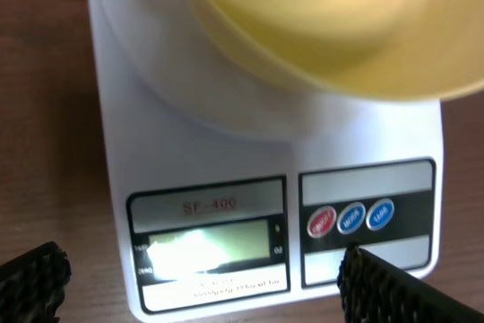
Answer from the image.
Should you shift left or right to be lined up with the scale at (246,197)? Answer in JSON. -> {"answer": "right"}
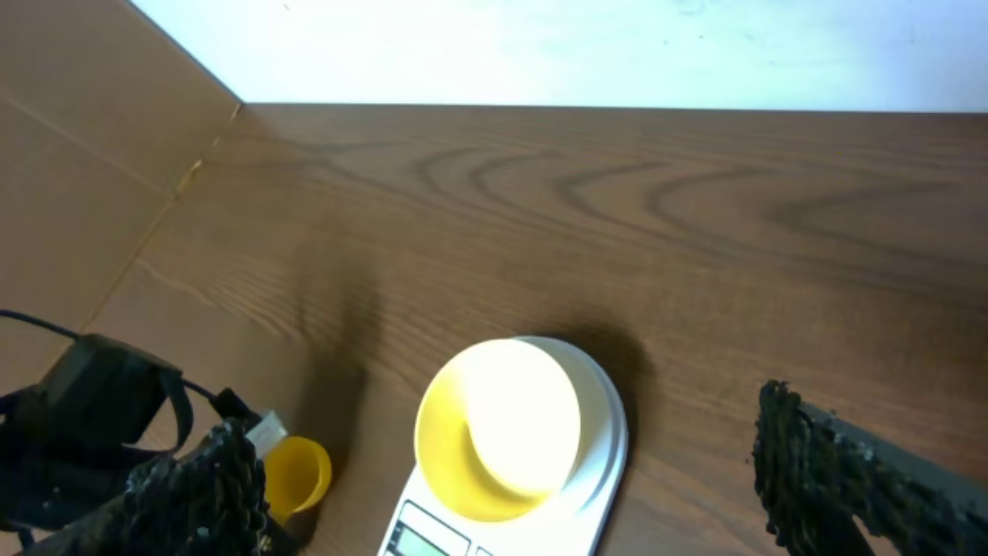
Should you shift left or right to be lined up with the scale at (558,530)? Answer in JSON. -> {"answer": "right"}
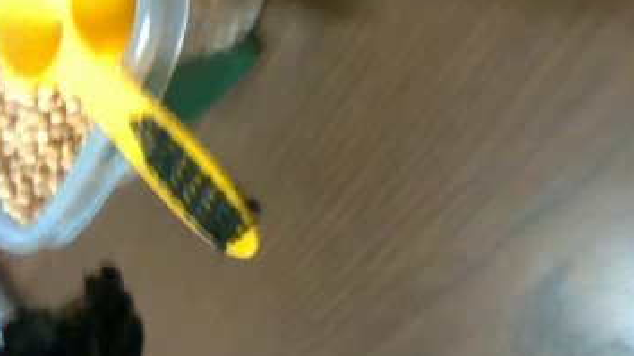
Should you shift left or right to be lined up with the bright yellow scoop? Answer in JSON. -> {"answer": "left"}
